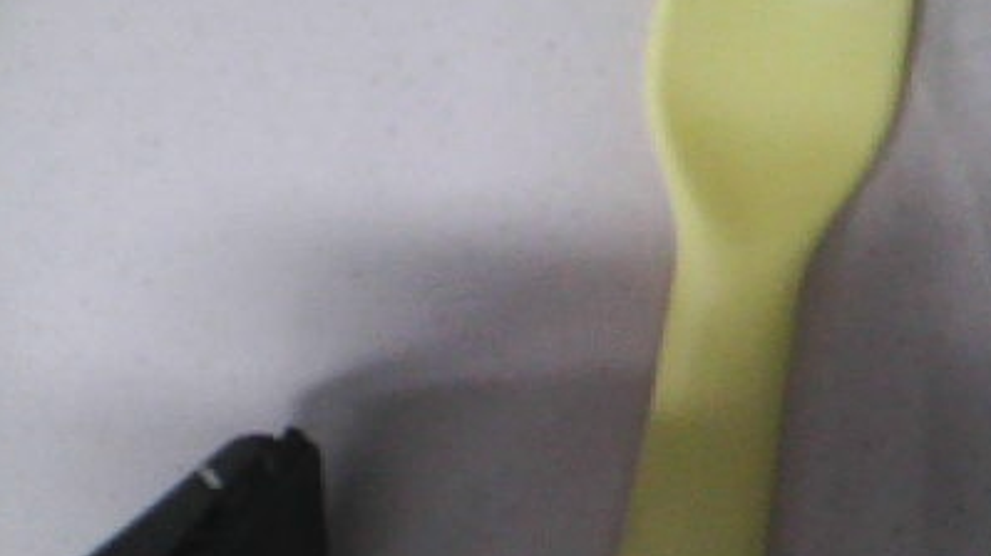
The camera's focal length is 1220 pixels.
Q: In this camera frame, is the pale yellow fork above or below where the gripper is pointing, i.e. should it move up or down? Use a full sentence.
A: To be aimed dead at the pale yellow fork, I should move in my camera view up.
Q: How far past the fingertips, in the pointing direction, is the pale yellow fork? Use a full sentence.
A: Counting only the direction the gripper points, the pale yellow fork is ahead of the jaw tips by 1.8 cm.
Q: Which way should the end effector shift to line up with the pale yellow fork, left or right? Use a full sentence.
A: Relative to the end effector, the pale yellow fork falls on the right.
